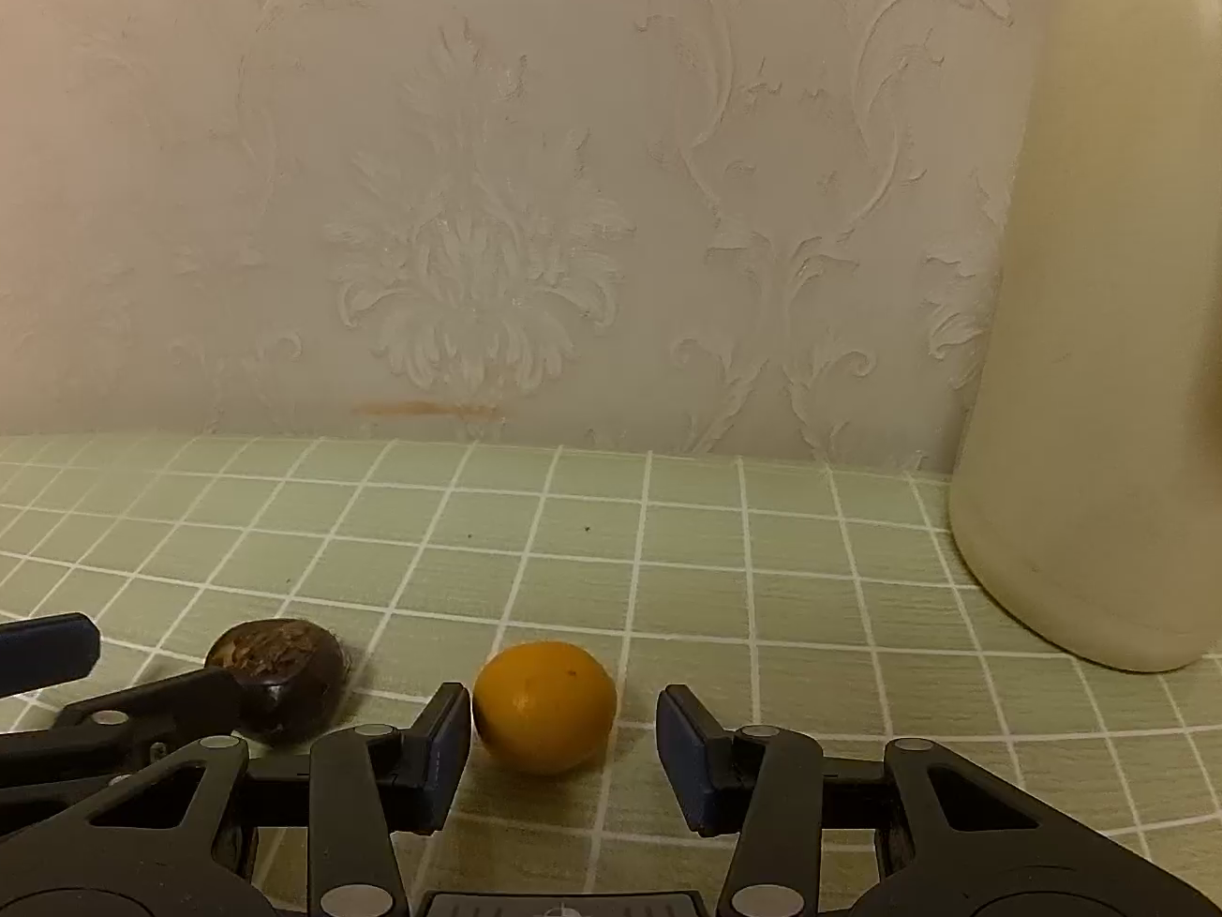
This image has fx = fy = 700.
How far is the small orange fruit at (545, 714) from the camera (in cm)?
16.6
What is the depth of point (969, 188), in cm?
22.6
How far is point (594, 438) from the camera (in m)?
0.323
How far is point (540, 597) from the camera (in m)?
0.223
